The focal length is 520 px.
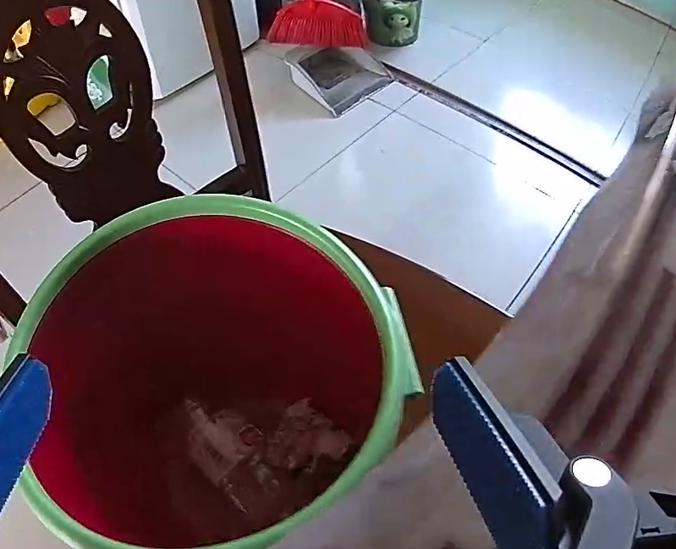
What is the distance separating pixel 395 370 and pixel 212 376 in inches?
9.31

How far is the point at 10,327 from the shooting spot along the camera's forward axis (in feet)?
1.519

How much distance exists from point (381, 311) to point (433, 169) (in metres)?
1.105

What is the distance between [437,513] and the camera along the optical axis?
6.67 inches

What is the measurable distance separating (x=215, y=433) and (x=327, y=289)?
0.641 feet

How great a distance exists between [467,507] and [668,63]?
7.451ft

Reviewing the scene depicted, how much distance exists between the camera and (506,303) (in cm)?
110.8

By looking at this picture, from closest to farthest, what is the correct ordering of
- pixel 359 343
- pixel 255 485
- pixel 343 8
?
pixel 359 343
pixel 255 485
pixel 343 8

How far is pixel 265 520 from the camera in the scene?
16.40 inches

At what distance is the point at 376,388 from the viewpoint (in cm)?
32.2

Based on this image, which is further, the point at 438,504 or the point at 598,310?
the point at 598,310

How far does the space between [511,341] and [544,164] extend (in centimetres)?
128.0

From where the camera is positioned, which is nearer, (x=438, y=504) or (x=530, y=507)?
(x=530, y=507)

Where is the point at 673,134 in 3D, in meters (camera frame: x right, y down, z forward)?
(0.231, -0.084, 0.288)

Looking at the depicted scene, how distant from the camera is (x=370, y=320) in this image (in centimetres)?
31.7

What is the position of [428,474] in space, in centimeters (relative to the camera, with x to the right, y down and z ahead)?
(3.6, 7.5, 18.5)

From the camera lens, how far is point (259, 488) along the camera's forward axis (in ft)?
1.419

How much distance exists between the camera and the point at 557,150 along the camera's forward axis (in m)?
1.396

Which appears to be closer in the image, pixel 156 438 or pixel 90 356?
pixel 90 356

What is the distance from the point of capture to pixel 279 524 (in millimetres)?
220

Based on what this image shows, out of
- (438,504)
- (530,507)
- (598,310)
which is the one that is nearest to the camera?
(530,507)

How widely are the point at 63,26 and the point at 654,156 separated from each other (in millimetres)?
475

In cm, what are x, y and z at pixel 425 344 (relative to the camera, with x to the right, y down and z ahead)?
(9.9, 7.8, 57.0)
